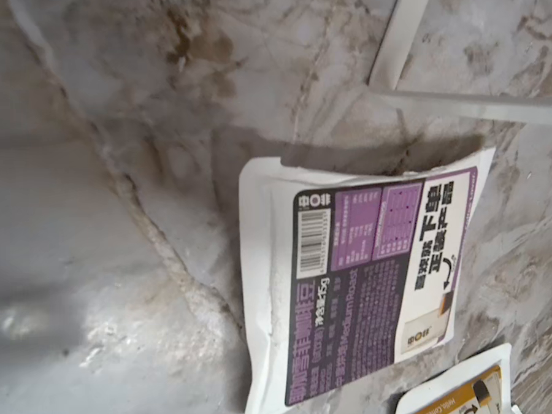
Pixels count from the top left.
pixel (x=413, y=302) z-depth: 17.5 cm.
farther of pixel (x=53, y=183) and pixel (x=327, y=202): Pixel (x=327, y=202).
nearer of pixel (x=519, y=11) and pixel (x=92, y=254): Pixel (x=92, y=254).
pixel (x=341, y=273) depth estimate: 14.9 cm.
